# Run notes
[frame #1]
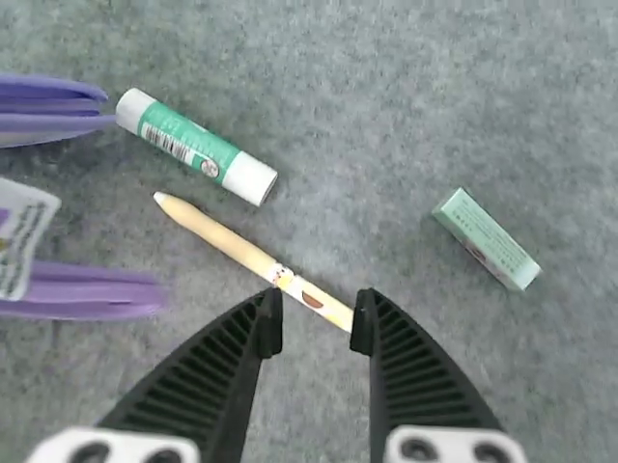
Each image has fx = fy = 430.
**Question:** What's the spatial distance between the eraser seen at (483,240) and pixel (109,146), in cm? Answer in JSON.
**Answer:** {"result_cm": 20.1}

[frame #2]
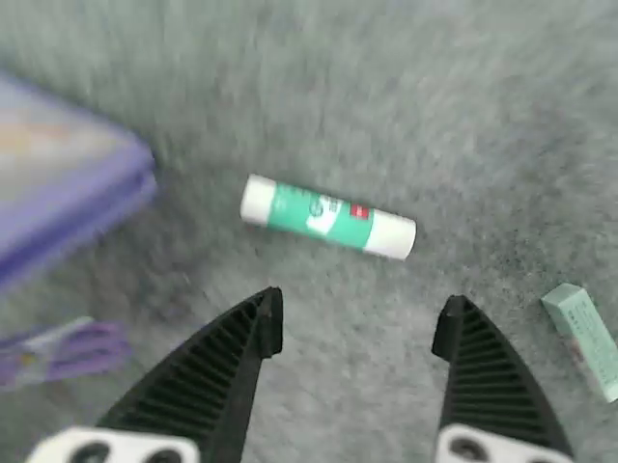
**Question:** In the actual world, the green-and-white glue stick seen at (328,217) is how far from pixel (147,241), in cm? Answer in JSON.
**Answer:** {"result_cm": 9.2}

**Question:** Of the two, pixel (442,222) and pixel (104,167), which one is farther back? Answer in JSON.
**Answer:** {"result": "pixel (442,222)"}

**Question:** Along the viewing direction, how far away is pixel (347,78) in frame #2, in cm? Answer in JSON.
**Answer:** {"result_cm": 22.8}

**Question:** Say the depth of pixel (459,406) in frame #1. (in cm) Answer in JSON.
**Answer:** {"result_cm": 8.6}

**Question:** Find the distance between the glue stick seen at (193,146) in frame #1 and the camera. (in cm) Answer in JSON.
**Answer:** {"result_cm": 21.4}

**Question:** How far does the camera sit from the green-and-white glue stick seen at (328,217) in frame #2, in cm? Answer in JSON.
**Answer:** {"result_cm": 21.0}

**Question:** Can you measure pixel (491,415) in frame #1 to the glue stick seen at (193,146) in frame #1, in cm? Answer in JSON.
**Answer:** {"result_cm": 17.8}

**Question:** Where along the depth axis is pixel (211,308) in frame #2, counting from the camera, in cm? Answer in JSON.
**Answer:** {"result_cm": 22.0}

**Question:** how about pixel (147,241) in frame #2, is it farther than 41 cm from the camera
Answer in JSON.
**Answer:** {"result": false}

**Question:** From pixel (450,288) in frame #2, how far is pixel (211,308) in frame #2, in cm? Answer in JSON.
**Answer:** {"result_cm": 12.4}

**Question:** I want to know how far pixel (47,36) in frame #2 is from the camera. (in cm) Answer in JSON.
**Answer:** {"result_cm": 22.0}

